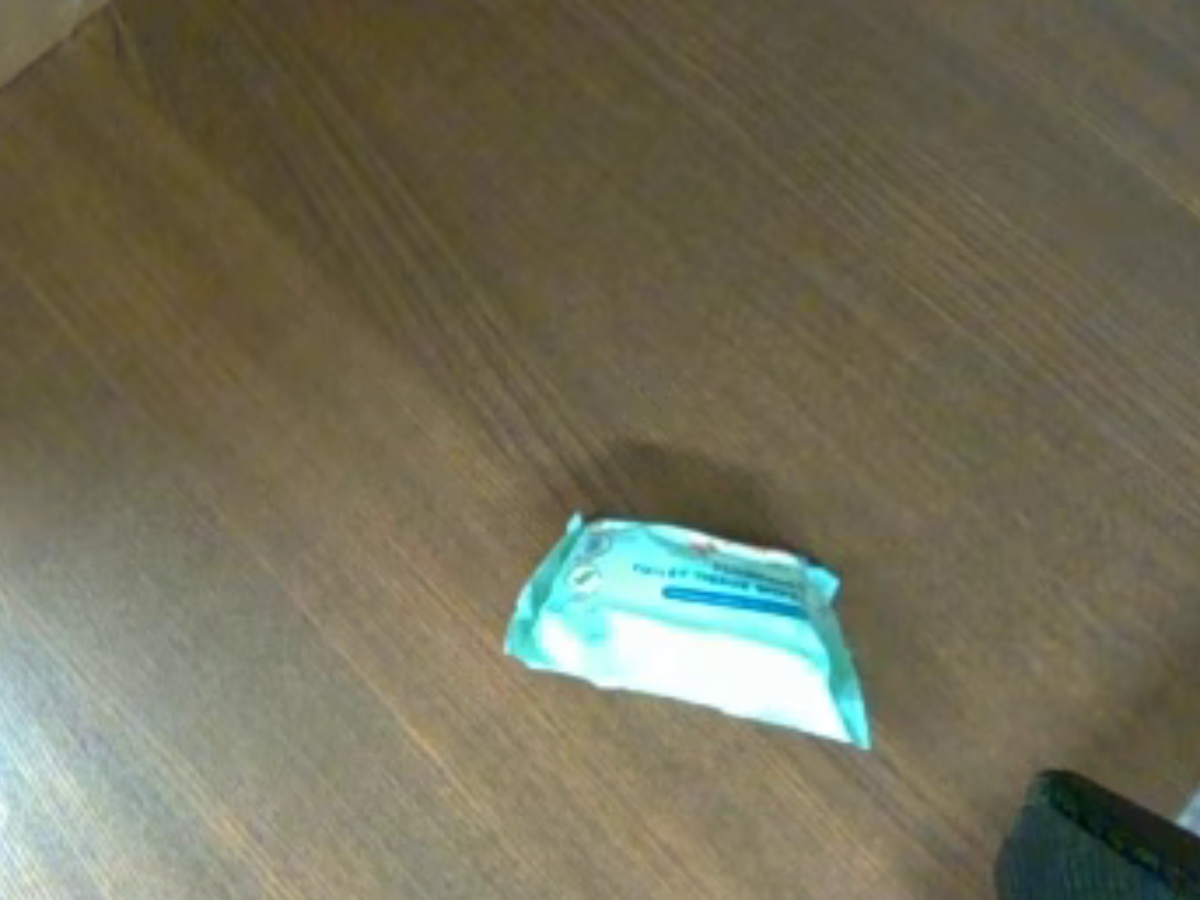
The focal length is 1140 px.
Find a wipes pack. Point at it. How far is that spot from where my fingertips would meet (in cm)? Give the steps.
Where the fingertips would meet: at (442, 844), depth ≈ 9.5 cm
Wipes pack: at (690, 621), depth ≈ 38.8 cm
Ahead = object depth - fingertip depth = 38.8 - 9.5 = 29.3 cm
Right of the fingertips ≈ 8.2 cm
Down from the fingertips ≈ 2.8 cm
Straight-line distance = √(ahead² + right² + down²) = √(29.3² + 8.2² + 2.8²) = 30.6 cm
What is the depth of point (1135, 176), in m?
0.470
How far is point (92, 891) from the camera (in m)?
0.429
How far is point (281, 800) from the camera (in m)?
0.432
